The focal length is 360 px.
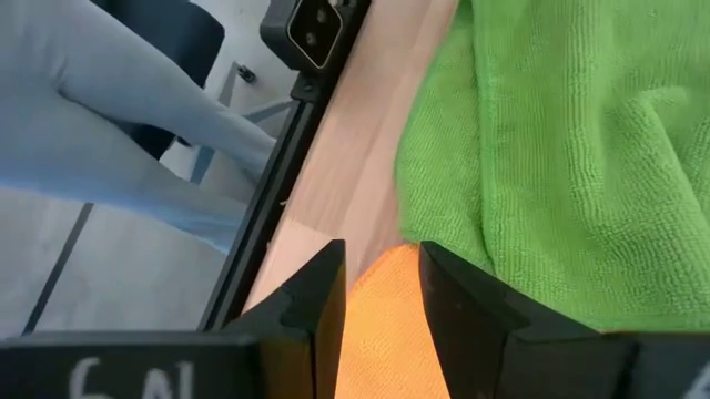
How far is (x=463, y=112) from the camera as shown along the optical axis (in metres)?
0.216

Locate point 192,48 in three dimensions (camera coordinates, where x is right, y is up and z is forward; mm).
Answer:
(-372, 351, 825)

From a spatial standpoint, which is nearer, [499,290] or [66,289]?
[499,290]

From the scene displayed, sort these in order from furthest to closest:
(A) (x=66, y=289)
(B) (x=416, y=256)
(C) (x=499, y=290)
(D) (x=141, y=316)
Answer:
(A) (x=66, y=289) → (D) (x=141, y=316) → (B) (x=416, y=256) → (C) (x=499, y=290)

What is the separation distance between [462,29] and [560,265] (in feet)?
0.507

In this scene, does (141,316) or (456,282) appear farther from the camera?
(141,316)

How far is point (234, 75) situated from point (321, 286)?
1459 millimetres

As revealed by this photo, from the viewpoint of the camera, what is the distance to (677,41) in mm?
183

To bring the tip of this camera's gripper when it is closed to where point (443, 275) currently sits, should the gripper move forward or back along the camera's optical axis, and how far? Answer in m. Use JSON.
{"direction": "back", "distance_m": 0.025}

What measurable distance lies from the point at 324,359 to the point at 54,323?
2.115 metres

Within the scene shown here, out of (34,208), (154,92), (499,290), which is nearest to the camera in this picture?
(499,290)

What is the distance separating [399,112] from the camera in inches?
9.43

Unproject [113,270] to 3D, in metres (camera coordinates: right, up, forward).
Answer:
(-1.035, -0.302, 1.539)

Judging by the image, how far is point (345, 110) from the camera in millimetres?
258

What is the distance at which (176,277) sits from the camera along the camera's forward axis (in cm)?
137.8

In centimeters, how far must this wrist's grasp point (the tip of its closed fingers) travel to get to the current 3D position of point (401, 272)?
9.2

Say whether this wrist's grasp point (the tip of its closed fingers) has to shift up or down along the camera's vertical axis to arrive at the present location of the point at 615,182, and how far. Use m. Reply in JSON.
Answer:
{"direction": "up", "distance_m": 0.027}

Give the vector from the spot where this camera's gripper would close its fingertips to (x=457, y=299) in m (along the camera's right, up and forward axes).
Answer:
(0.011, -0.002, -0.033)

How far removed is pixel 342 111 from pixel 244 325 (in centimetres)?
21.6

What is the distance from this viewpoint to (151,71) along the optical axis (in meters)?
0.683

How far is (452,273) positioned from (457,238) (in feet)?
0.392

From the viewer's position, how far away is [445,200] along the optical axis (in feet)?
0.671

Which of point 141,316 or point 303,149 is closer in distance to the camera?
point 303,149

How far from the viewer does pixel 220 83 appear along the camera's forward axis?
146.7 centimetres

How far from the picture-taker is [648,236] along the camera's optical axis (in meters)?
0.158

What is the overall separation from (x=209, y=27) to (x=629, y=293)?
948 mm

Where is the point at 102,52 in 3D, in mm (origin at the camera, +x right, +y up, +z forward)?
(-430, 253, 610)
